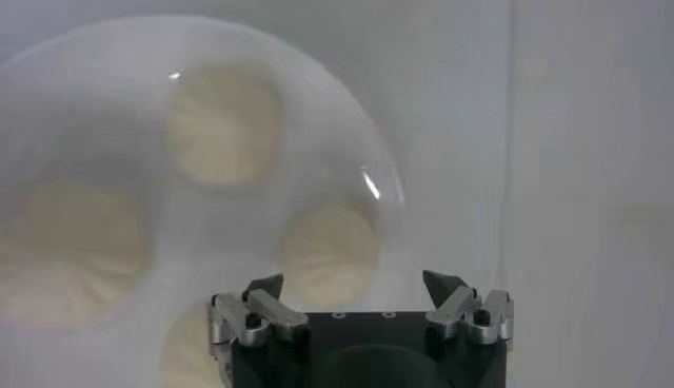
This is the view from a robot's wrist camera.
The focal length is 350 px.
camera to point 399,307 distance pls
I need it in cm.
Roughly 32.8cm
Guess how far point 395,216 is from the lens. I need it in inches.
Roughly 12.5in
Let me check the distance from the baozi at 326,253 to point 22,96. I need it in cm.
Roughly 21.9cm
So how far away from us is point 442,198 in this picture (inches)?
Roughly 14.2in
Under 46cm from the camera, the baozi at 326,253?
Yes
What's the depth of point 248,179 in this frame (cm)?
Roughly 26.4cm
